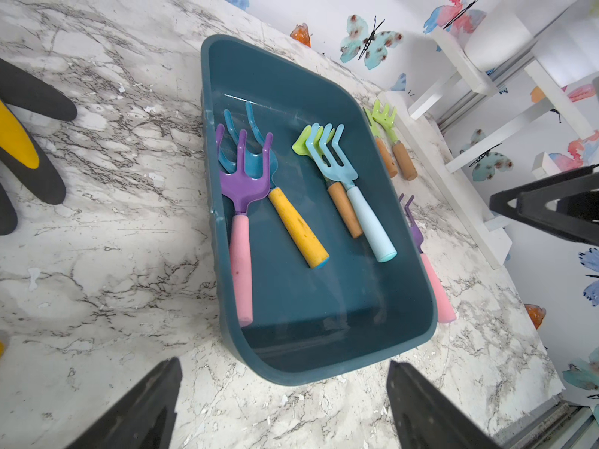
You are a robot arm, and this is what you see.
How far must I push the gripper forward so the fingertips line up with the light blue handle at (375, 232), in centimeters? 22.6
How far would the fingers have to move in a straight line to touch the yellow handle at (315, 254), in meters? 0.194
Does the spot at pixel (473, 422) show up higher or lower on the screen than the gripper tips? lower
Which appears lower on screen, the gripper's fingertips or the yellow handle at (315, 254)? the gripper's fingertips
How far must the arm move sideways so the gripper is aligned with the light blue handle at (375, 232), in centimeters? 12.0 right
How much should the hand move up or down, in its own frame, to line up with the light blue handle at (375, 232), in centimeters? 6.3 down
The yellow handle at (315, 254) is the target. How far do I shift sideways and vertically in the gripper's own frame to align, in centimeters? 3.7 right / 6.5 down
